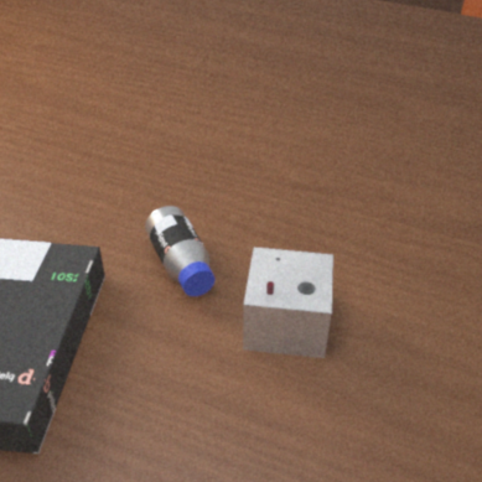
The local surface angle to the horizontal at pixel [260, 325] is 90°.
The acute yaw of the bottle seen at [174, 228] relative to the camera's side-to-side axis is 66°.
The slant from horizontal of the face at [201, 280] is 90°.
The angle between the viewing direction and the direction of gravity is 49°.
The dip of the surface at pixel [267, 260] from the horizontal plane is 0°.
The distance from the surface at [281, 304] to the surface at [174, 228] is 6 inches.
